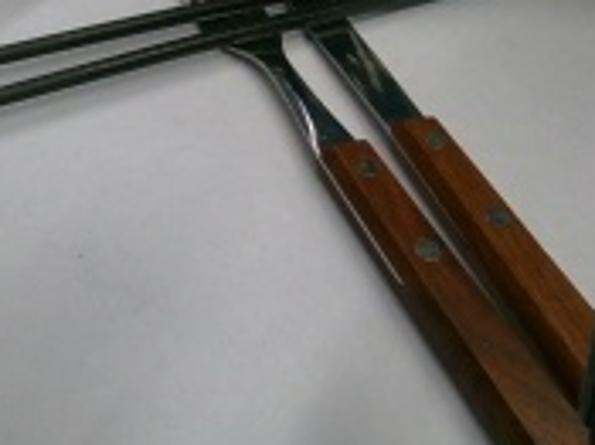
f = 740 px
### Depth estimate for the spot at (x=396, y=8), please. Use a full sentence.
The spot at (x=396, y=8) appears at a camera distance of 25.0cm.

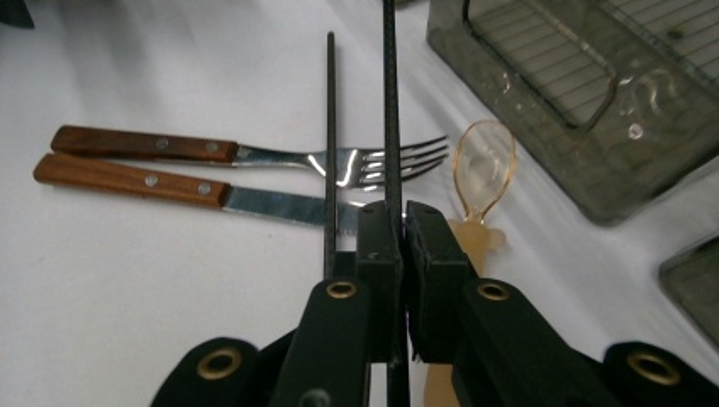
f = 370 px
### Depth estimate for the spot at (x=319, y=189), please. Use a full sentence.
The spot at (x=319, y=189) appears at a camera distance of 17.9cm.

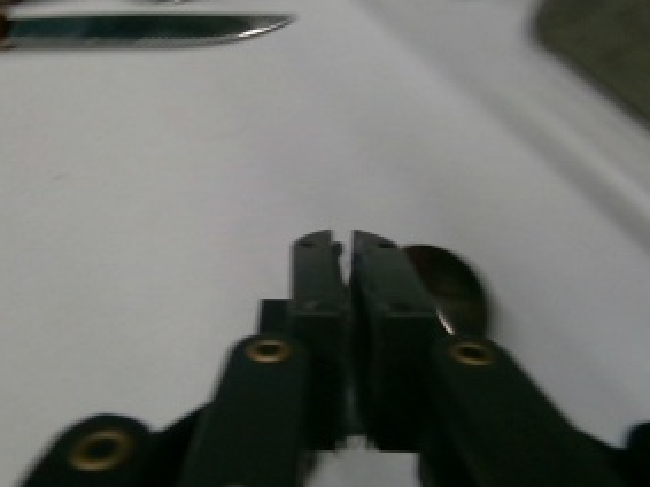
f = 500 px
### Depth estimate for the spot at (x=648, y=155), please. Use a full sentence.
The spot at (x=648, y=155) appears at a camera distance of 15.3cm.

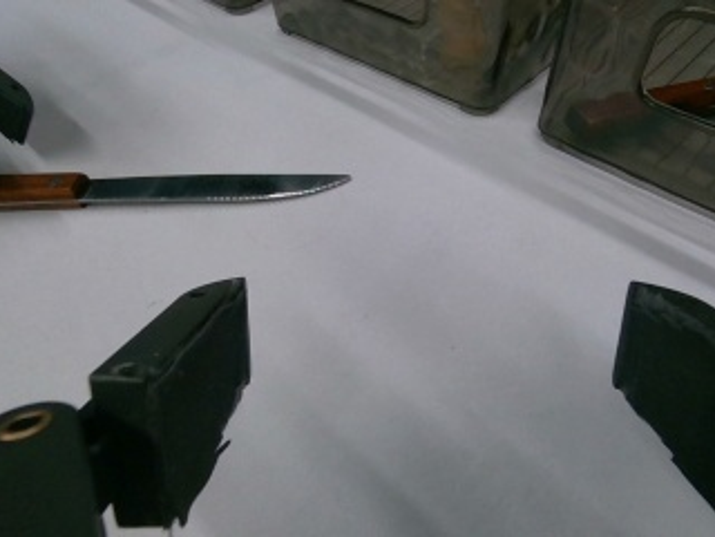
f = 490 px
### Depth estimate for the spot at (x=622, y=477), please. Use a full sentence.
The spot at (x=622, y=477) appears at a camera distance of 11.7cm.

